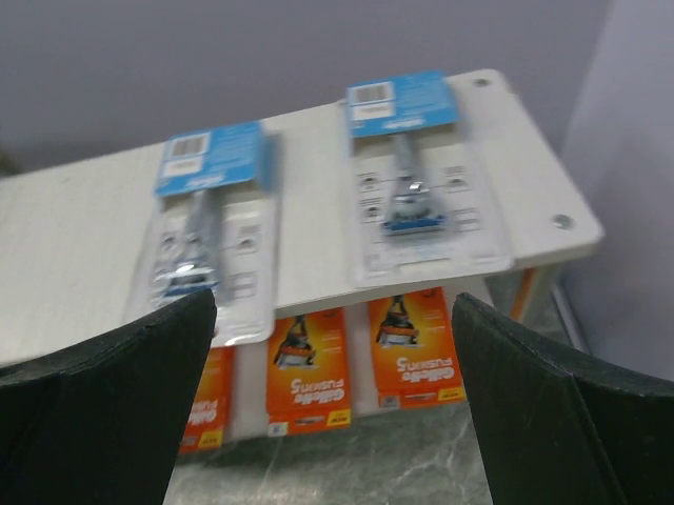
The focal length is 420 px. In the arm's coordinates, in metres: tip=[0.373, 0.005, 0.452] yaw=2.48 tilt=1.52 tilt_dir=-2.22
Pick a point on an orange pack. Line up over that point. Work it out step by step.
Orange pack: pixel (308, 372)
Spot straight below the gripper: (405, 480)
Gap right in the picture ≈ -0.105 m
Gap up in the picture ≈ 0.107 m
Picture right, in the arm's axes = (cos(yaw), sin(yaw)) = (cos(2.48), sin(2.48)) = (-0.789, 0.614)
Picture up, in the arm's axes = (-sin(yaw), cos(yaw)) = (-0.614, -0.789)
Move = gap right · picture right + gap up · picture up = -0.105 · (-0.789, 0.614) + 0.107 · (-0.614, -0.789) = (0.017, -0.149) m
New position = tip + move = (0.373, 0.005) + (0.017, -0.149) = (0.390, -0.144) m
Distance to move = √(0.017² + (-0.149)²) = 0.150 m
Already lined up (within 0.02 m)? 0.150 ≥ 0.02, so no
